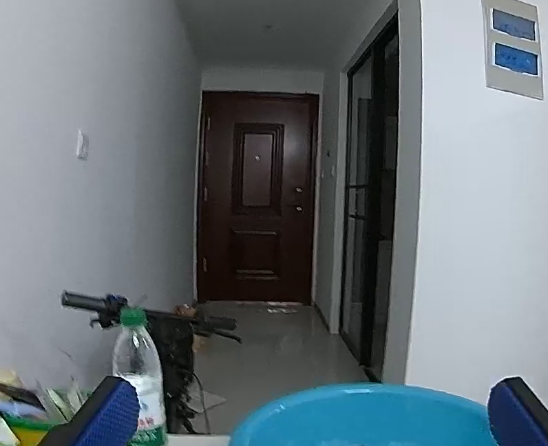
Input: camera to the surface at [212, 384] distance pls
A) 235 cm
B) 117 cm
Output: A
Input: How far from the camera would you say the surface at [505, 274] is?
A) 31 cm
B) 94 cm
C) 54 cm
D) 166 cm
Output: D
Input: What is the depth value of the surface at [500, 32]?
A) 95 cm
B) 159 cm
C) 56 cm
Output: B
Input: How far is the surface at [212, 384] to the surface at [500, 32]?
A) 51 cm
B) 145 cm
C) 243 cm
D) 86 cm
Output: C
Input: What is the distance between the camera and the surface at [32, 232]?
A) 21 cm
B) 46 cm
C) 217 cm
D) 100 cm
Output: D
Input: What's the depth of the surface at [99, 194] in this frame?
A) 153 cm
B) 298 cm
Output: A
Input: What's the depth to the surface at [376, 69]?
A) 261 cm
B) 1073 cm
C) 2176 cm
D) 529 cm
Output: A
